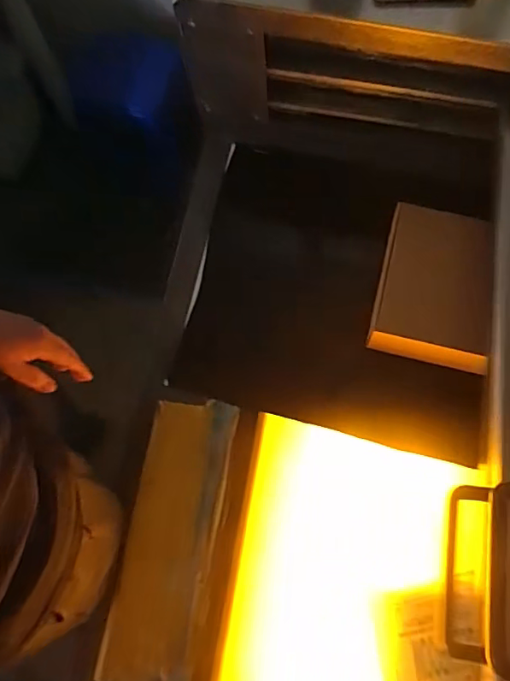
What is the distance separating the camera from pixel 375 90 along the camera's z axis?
85.9 cm

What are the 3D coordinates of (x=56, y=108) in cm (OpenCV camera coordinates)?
(-63.7, -77.9, 182.0)

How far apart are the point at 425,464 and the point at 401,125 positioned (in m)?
0.62

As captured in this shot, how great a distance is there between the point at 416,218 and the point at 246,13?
0.42m

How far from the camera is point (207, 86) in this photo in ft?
3.06

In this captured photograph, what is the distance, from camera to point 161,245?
2046 millimetres

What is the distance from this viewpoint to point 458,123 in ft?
2.89

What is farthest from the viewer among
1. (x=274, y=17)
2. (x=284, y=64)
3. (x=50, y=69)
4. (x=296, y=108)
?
(x=50, y=69)

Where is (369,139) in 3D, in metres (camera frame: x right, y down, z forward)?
(0.228, -0.386, 0.945)

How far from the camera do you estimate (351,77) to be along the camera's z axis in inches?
33.32

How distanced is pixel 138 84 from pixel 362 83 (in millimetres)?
1097

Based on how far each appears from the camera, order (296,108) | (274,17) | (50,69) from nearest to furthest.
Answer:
(274,17) → (296,108) → (50,69)

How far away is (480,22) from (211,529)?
2.931ft

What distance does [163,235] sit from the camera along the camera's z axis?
2.03m

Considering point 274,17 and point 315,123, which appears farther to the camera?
point 315,123

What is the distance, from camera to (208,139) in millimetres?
1038

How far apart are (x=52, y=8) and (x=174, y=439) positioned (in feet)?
4.78

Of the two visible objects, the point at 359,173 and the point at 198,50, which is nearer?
the point at 198,50

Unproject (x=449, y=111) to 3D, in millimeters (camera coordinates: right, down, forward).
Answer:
(359, -414, 872)

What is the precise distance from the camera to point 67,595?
0.63 metres

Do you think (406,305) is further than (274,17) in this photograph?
Yes

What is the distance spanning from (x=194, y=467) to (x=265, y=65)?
2.219 ft

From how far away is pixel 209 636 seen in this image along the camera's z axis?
0.71m
